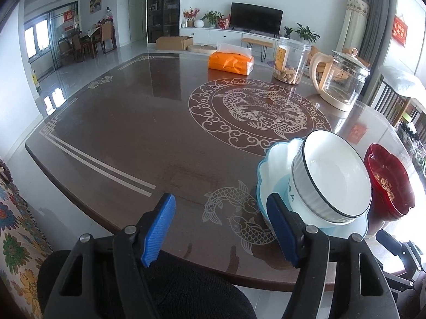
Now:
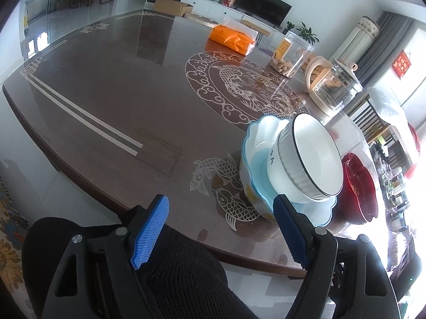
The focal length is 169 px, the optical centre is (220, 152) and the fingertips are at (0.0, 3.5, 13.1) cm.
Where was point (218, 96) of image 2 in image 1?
[223, 125]
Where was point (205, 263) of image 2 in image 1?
[217, 290]
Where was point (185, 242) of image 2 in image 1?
[193, 272]
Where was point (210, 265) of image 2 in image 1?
[224, 291]
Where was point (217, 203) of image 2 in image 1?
[231, 231]
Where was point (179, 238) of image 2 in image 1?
[187, 268]
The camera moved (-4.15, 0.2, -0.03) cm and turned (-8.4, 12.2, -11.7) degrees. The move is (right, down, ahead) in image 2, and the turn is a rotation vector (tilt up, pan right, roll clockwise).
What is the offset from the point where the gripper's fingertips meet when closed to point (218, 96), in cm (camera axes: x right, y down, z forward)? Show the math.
Match in image 1: (223, 125)
Lens distortion: small
With the camera's turn undone = (223, 125) rotated by (8.4, -12.2, 11.7) degrees = (195, 96)
Parallax in x = 195 - 218 = -23 px
Pixels from centre = 195 - 220 = -25 px
Depth = (focal length * move right - pixels from centre * move ahead) / parallax = (169 * (-4.15) - (-25) * (-0.03)) / (-23) = (-701.35 - 0.75) / (-23) = -702.1 / (-23) = 30.5 cm
Right of the camera ≈ -0.4 cm
Down from the camera ≈ -10.5 cm
From the fingertips = (right, down, depth) - fingertips = (-0.4, -10.5, 30.5) - (0.0, 3.5, 13.1) = (-0.4, -14.0, 17.4) cm
If I closed now, would that point be between the fingertips? no
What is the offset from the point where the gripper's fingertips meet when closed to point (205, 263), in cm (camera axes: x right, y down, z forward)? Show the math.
Match in image 1: (217, 290)
Lens distortion: too large to triangulate
Depth ≈ 13.6 cm
Right of the camera ≈ -1.5 cm
Down from the camera ≈ 10.6 cm
From the fingertips = (right, down, depth) - fingertips = (-1.5, 10.6, 13.6) - (0.0, 3.5, 13.1) = (-1.5, 7.1, 0.5) cm
If I closed now, would that point be between the fingertips? no
